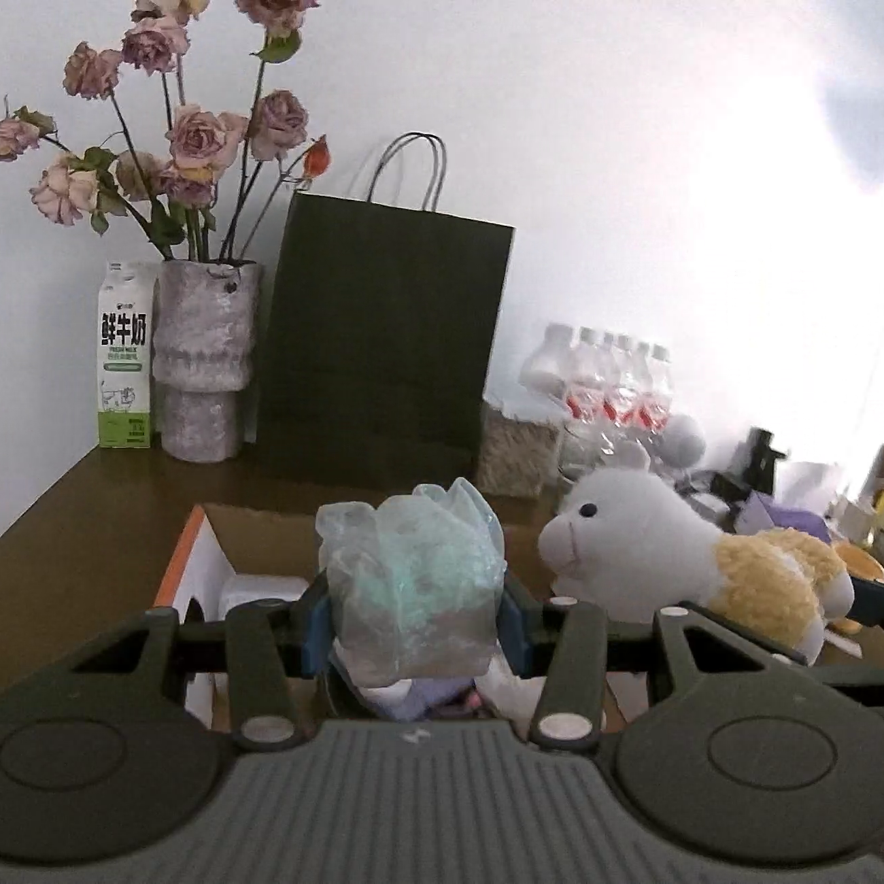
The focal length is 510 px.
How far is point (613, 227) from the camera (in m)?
0.627
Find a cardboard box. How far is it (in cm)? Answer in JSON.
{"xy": [224, 541], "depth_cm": 37.8}
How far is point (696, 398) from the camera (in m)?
0.739
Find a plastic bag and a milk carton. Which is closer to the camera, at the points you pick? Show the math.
Plastic bag: pixel (416, 569), depth ≈ 12.9 cm
Milk carton: pixel (125, 299), depth ≈ 51.7 cm
Depths: 12.9 < 51.7
Answer: plastic bag
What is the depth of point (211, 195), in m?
0.420
